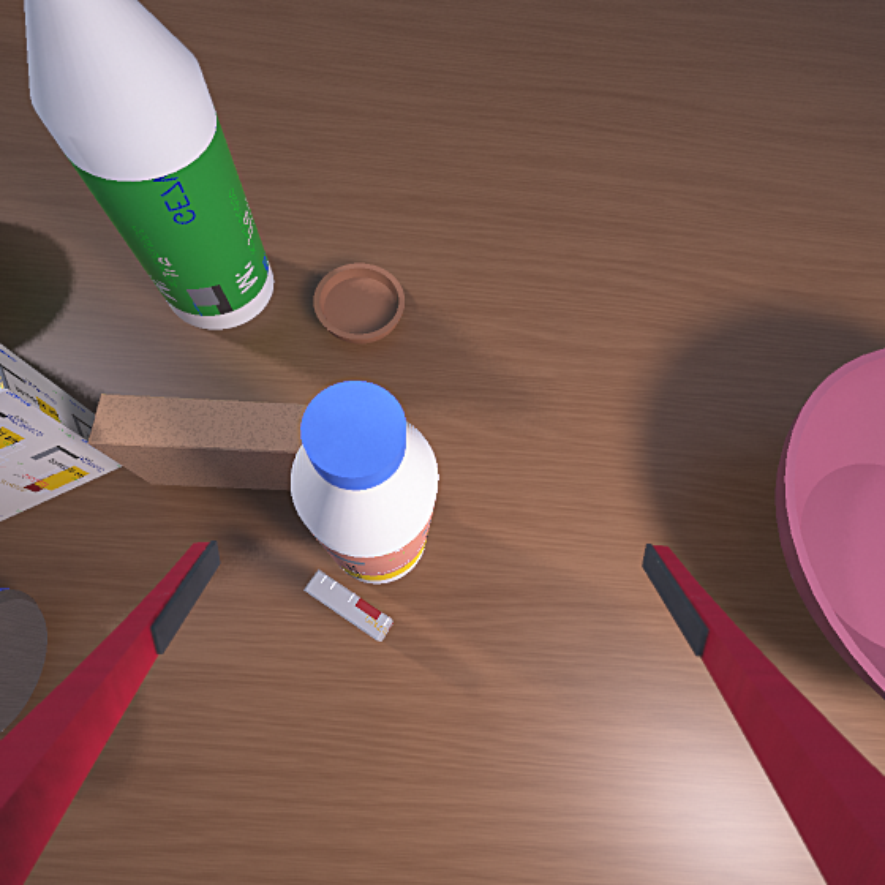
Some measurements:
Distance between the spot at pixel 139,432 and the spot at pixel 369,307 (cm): 16
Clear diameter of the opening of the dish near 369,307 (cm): 5
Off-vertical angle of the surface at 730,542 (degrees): 90
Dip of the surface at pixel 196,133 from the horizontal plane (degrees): 90
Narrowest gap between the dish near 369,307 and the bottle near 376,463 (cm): 9
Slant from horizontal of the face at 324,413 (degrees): 0
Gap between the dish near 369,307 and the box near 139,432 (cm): 7
